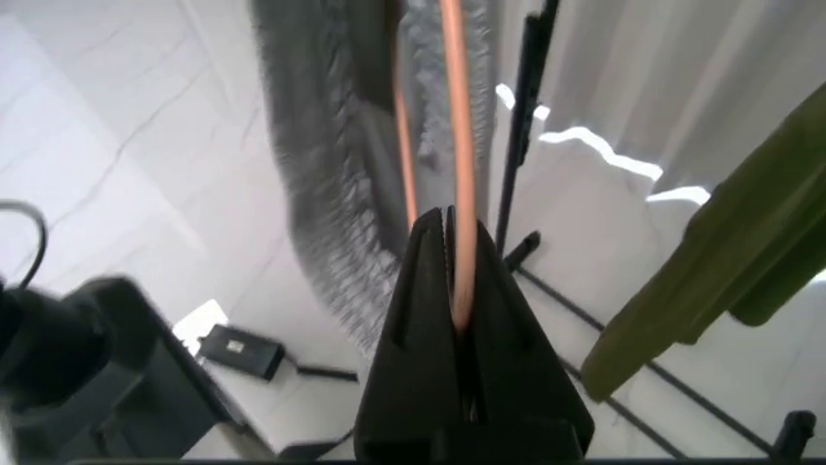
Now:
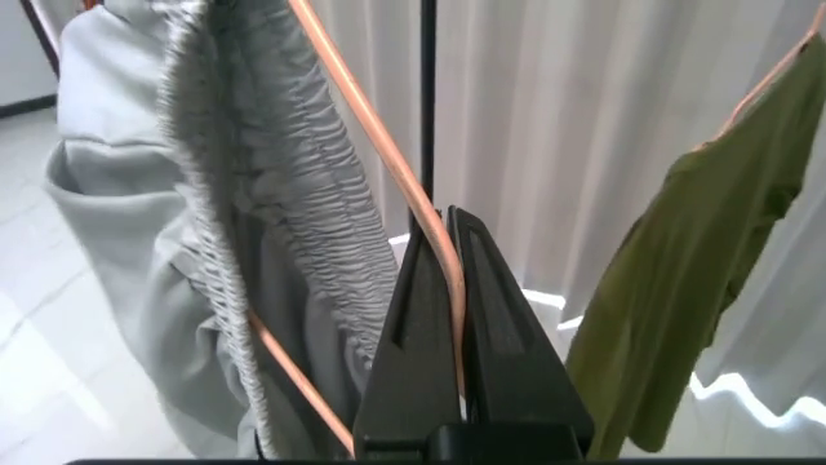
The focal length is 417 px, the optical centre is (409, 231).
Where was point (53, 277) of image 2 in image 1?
[140, 109]
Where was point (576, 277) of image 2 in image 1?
[682, 146]
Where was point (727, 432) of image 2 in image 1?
[816, 325]
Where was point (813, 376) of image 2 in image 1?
out of view
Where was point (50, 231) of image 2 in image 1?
[131, 63]
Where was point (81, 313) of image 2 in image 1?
[169, 145]
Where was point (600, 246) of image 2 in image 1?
[724, 111]
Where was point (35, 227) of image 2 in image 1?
[117, 59]
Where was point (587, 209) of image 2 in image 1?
[721, 64]
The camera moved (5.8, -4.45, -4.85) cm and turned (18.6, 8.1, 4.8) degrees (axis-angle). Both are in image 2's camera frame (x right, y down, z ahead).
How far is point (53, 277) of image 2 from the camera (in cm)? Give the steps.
In image 1: (140, 109)
Lens distortion: small
Without the rotation = (140, 109) rotated by (-18.6, -8.1, -4.8) degrees = (54, 269)
Shift in y = 269 - 277 = -8 px, too small to triangulate
Depth by eye ≈ 158.8 cm
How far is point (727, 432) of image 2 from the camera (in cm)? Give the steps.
In image 1: (816, 325)
Lens distortion: too large to triangulate
Depth by eye ≈ 111.9 cm
